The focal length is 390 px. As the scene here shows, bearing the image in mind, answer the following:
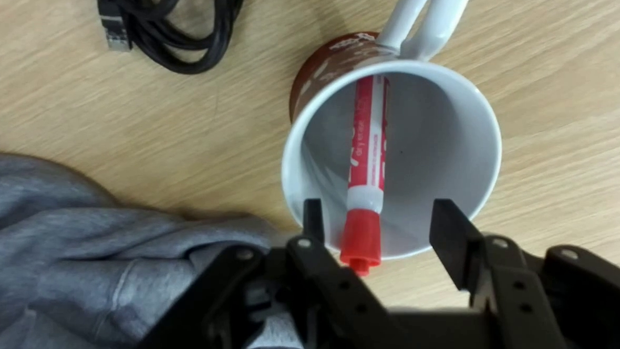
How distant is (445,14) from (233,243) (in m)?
0.167

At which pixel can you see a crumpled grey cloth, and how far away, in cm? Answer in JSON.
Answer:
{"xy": [99, 263], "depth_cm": 22.3}

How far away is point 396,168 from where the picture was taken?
0.238 m

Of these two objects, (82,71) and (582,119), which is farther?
(582,119)

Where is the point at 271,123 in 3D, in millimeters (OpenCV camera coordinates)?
(-24, -32, 240)

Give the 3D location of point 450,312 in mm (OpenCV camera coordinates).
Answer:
(35, 34, 96)

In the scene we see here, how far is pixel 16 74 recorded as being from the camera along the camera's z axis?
0.733 feet

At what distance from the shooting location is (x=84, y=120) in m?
0.237

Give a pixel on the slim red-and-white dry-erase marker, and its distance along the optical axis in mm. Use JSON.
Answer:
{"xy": [369, 142], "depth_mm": 176}

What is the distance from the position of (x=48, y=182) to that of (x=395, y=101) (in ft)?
0.713

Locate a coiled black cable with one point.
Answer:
[224,21]

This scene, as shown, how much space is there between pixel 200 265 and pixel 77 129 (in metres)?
0.116

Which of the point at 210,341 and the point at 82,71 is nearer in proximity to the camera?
the point at 210,341

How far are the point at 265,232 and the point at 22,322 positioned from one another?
0.152 meters

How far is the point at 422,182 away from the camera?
215 mm

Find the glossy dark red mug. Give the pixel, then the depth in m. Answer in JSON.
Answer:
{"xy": [440, 147], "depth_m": 0.214}

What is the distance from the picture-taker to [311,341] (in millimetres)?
104

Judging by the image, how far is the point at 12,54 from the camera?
0.219 metres

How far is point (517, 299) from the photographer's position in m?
0.091

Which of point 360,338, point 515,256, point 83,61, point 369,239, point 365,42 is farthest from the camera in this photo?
point 83,61

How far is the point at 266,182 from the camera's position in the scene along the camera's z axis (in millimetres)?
260
